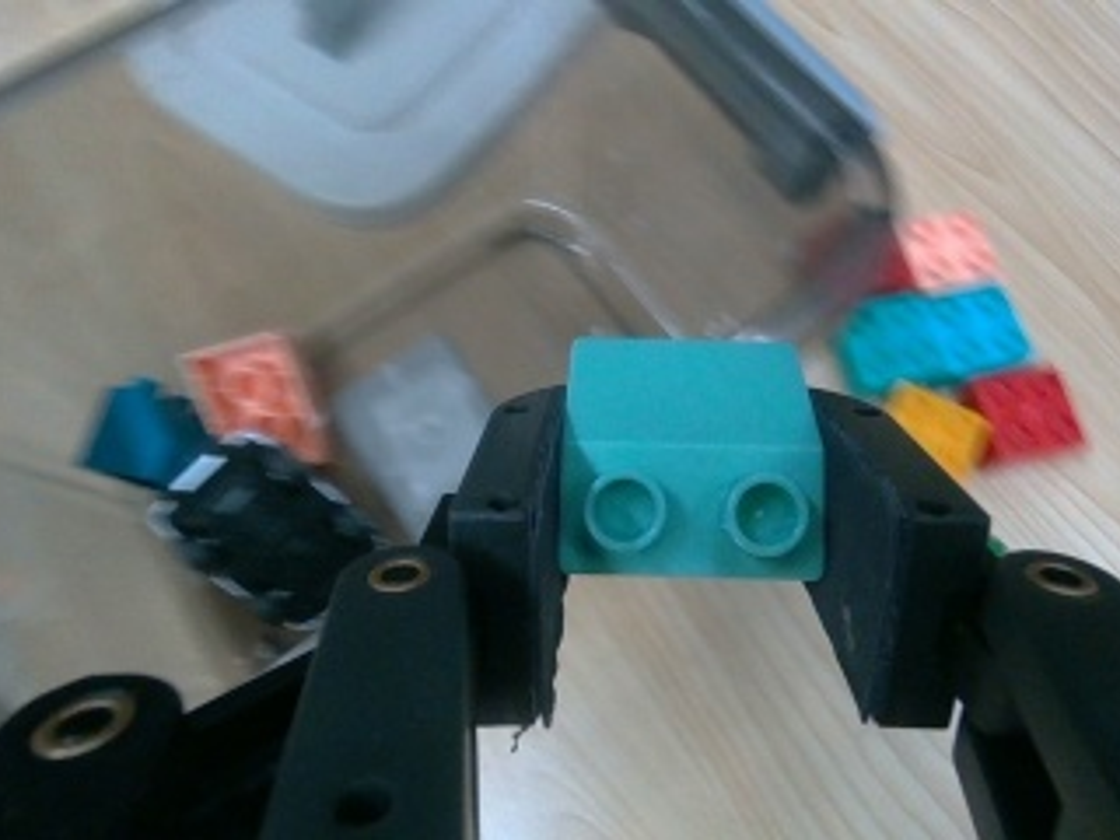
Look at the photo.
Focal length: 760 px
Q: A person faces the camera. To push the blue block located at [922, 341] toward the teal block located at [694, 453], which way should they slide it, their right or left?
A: right
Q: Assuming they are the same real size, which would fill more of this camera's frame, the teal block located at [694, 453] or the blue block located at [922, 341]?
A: the teal block
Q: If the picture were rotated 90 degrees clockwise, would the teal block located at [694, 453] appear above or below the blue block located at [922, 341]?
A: above
